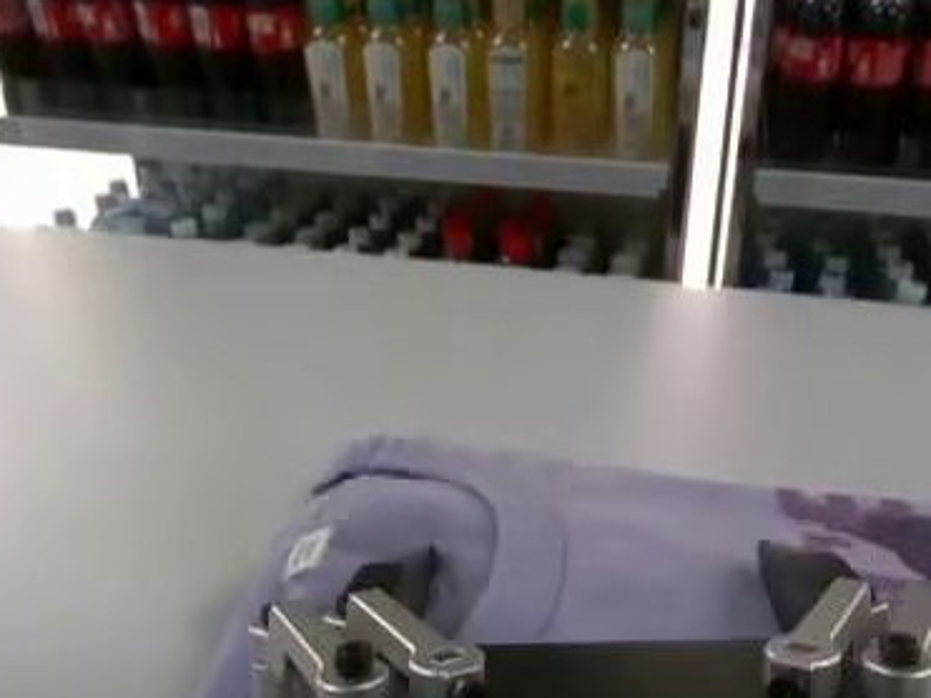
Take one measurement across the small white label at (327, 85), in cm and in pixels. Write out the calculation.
Physical size: about 10.9 cm
Opposite edges: (322, 40), (333, 137)
Size in pixels = sqrt((333 - 322)^2 + (137 - 40)^2) = 98 px
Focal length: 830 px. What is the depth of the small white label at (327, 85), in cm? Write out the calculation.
Depth = focal length * physical size / size in pixels = 830 * 10.9 / 98 = 92.3 cm
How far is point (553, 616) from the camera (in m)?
0.241
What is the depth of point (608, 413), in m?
0.345
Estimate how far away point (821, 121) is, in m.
0.930
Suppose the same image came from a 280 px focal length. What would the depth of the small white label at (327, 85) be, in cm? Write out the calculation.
Depth = focal length * physical size / size in pixels = 280 * 10.9 / 98 = 31.1 cm
